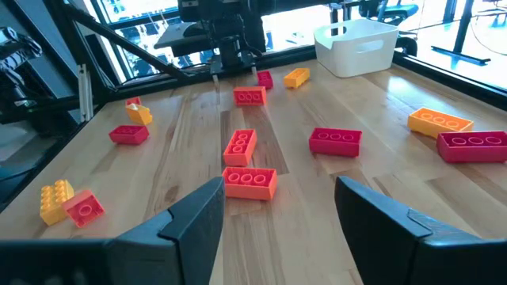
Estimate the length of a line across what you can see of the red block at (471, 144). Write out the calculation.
Real size ≈ 3.4 cm
Opposite edges: (471, 132), (471, 161)
Apparent size = 161 − 132 = 29 px
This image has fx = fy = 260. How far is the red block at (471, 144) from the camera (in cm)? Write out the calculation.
Depth = focal length × real size ÷ apparent size = 260 × 3.4 ÷ 29 = 30.5 cm
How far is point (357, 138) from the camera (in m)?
0.33
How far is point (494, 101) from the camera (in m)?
0.38
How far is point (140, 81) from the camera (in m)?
0.74
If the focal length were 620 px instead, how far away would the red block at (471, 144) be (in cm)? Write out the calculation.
Depth = focal length × real size ÷ apparent size = 620 × 3.4 ÷ 29 = 72.7 cm
